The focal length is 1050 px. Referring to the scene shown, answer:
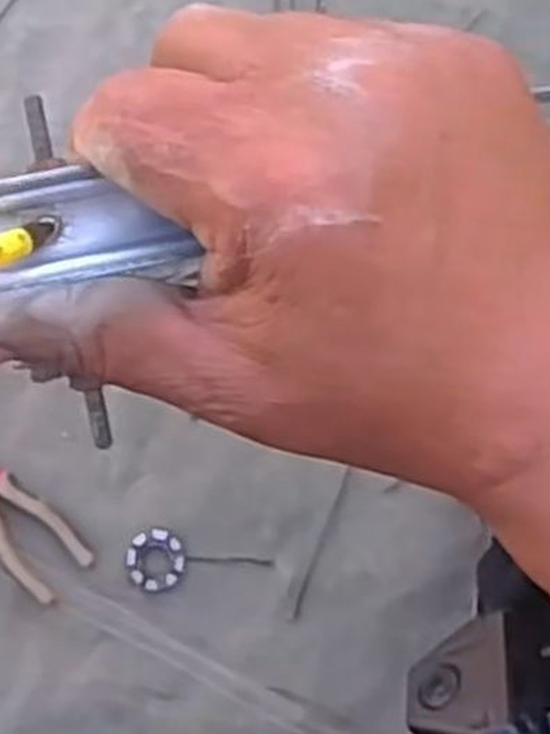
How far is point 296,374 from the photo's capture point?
0.21m

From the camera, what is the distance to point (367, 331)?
20.4 centimetres

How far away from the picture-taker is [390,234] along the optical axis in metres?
0.20

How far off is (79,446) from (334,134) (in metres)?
0.63

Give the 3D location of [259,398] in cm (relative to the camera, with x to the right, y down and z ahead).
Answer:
(-0.3, 0.6, 21.9)

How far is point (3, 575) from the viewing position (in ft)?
2.56

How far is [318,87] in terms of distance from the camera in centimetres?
19.8

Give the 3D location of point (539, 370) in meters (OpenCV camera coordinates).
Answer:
(0.053, 0.000, 0.218)

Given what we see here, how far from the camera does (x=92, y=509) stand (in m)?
0.79

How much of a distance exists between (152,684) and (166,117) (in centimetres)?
62.7

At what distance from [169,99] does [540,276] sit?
0.280 feet

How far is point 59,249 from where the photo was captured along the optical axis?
23.4 cm

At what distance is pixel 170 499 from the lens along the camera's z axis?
78.9cm

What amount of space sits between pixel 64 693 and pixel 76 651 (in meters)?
0.03

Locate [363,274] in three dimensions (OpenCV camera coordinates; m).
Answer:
(0.016, -0.018, 0.198)

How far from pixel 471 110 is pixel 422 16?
27.06 inches

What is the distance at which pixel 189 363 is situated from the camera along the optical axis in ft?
0.73
